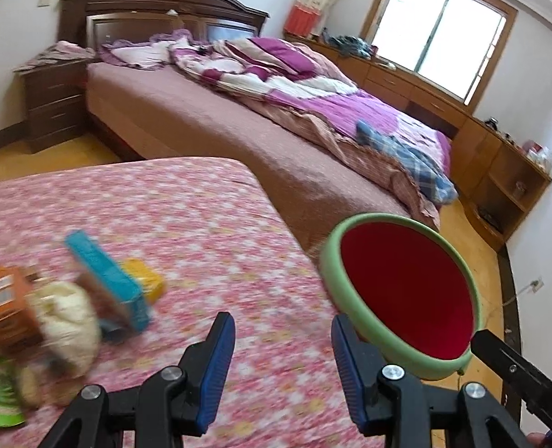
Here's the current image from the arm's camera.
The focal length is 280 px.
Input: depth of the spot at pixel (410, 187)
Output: roughly 0.69 m
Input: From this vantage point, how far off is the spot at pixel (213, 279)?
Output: roughly 0.26 m
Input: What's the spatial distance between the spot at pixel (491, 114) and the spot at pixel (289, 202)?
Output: roughly 2.99 m
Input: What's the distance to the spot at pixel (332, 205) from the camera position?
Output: roughly 0.71 m
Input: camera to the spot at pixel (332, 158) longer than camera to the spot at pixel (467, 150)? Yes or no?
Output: no
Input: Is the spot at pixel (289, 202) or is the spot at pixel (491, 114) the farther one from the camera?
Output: the spot at pixel (491, 114)
